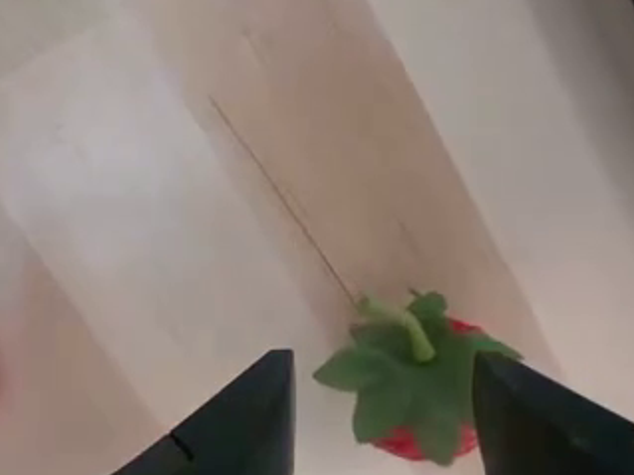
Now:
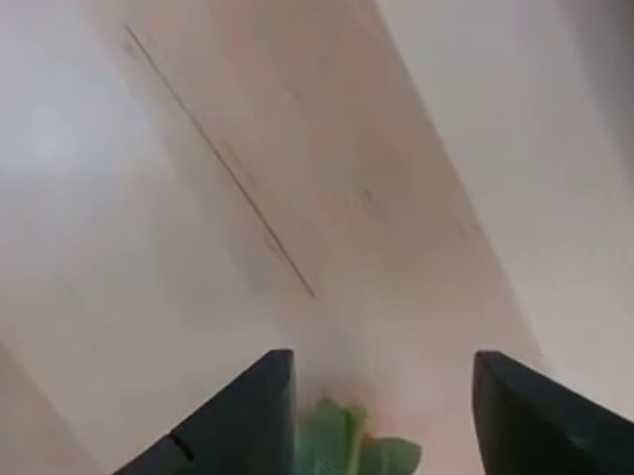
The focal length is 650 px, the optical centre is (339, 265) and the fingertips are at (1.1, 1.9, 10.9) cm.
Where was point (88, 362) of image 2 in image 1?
[171, 361]
